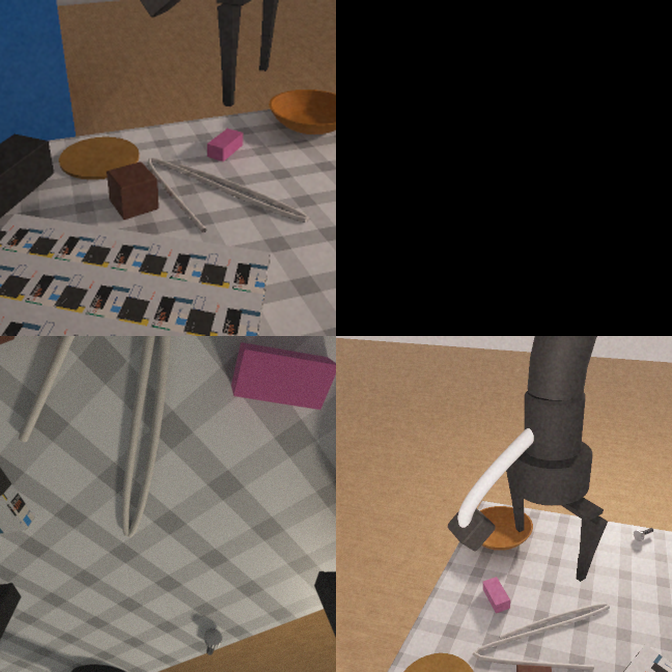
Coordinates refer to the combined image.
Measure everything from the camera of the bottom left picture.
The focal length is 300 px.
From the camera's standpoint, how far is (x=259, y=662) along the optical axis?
210.5 cm

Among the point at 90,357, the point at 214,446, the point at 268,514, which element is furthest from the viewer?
the point at 268,514

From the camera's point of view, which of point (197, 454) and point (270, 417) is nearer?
point (270, 417)

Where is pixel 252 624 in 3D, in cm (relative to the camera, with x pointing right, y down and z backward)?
(9.0, 12.8, -31.4)

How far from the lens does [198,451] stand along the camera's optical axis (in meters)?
0.19

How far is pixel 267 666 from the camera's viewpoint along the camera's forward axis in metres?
2.13

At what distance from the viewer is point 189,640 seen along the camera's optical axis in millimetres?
344

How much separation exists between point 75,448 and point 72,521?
66 mm

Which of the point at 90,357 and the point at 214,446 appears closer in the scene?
the point at 90,357

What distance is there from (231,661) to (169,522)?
2234mm

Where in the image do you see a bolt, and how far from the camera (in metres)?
(212, 640), 0.314 metres

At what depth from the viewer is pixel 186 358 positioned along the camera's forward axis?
6.29 inches

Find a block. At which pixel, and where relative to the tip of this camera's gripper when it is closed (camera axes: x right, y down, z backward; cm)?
(283,376), offset (5.7, -9.0, -3.9)

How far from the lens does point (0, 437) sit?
0.20 m

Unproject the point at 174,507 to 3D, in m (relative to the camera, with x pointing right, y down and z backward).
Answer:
(0.005, 0.003, -0.224)

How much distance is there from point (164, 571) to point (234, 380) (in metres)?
0.17

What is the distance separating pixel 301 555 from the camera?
24.4 centimetres

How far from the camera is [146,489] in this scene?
0.687 feet
